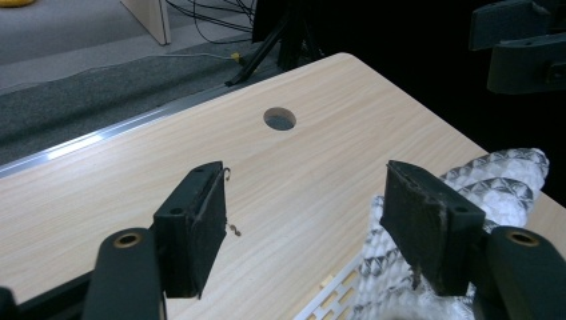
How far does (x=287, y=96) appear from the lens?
1.525ft

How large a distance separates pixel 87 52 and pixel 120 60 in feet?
0.540

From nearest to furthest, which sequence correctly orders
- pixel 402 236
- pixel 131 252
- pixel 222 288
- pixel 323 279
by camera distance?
pixel 131 252 < pixel 402 236 < pixel 222 288 < pixel 323 279

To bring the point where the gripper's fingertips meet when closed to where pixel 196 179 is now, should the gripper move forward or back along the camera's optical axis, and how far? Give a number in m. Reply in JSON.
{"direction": "back", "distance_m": 0.026}

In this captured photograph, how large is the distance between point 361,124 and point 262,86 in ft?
0.557

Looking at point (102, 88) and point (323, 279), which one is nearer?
point (323, 279)

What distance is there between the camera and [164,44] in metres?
1.520

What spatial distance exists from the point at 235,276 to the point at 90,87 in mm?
1321

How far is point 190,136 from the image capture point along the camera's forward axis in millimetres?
382

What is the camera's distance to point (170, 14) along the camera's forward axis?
1720 mm

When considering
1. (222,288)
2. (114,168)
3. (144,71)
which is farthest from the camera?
(144,71)

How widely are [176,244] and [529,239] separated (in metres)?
0.078

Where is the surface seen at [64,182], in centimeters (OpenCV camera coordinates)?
(-23.7, 2.5, 31.3)

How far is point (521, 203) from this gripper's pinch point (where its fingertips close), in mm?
110

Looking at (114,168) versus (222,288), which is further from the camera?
(114,168)

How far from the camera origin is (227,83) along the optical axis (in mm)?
1382

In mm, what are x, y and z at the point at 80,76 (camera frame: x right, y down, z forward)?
(-896, -369, 1279)

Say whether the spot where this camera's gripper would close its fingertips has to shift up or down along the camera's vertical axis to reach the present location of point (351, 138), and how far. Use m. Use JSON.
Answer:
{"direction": "up", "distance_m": 0.038}

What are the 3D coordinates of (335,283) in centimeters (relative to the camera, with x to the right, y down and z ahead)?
(5.3, 12.3, 28.4)

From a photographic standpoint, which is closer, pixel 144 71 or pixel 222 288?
pixel 222 288

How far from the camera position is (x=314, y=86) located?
1.617 feet

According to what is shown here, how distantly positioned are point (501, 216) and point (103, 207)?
33.7 centimetres

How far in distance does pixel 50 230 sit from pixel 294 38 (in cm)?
130.7

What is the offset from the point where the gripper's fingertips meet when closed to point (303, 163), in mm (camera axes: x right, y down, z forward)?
(19, -1, 274)

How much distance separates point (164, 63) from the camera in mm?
1433

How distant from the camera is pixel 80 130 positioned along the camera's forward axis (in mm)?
1111

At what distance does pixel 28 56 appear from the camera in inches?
51.30
